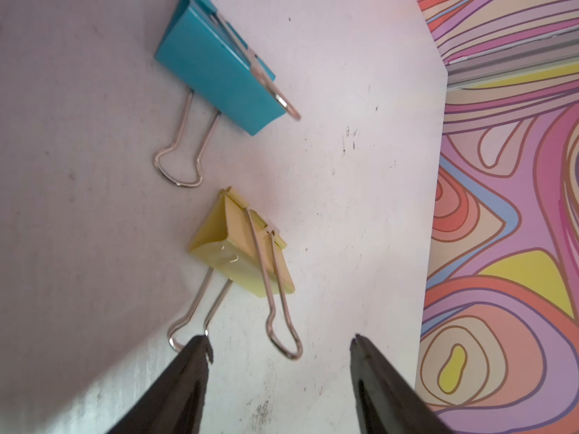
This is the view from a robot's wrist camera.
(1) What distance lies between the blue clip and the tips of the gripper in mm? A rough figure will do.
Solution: 108 millimeters
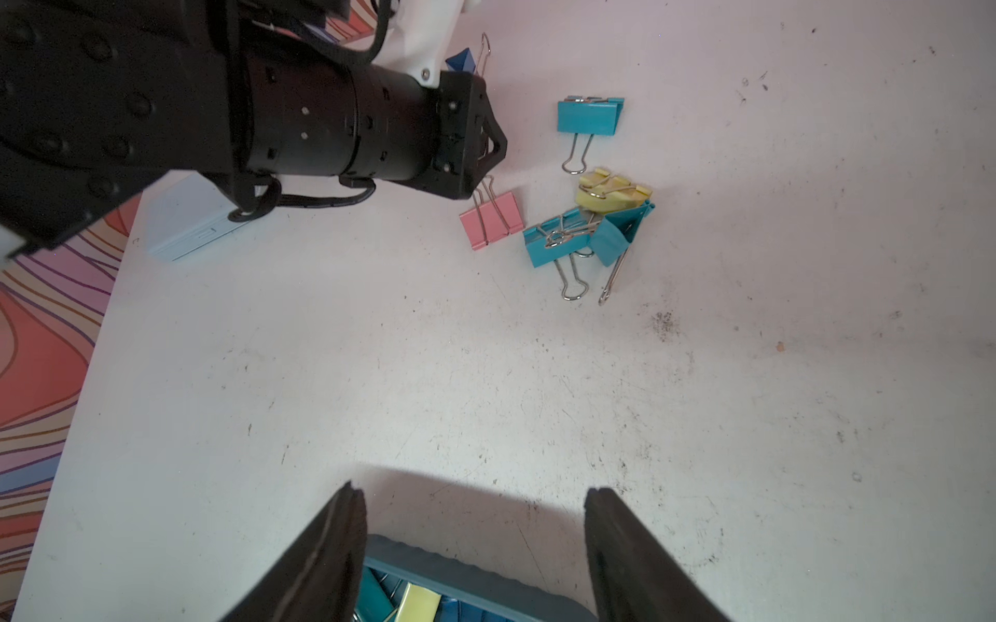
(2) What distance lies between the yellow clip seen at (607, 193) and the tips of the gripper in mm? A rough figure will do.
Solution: 253 millimeters
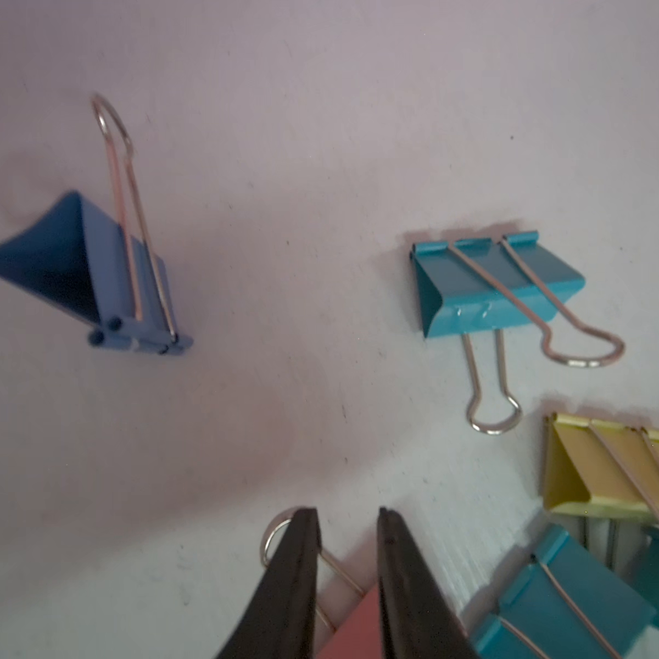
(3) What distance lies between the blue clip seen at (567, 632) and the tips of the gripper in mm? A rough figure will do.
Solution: 90 millimeters
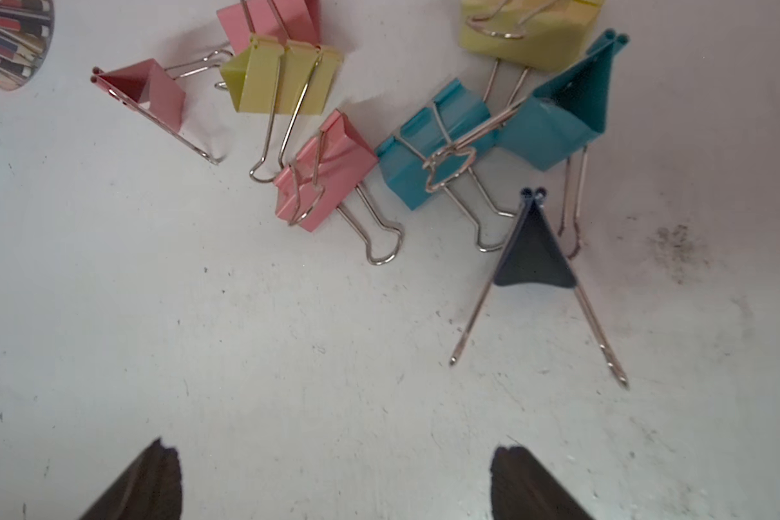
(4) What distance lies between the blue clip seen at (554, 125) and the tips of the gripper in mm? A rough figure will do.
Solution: 122 millimeters
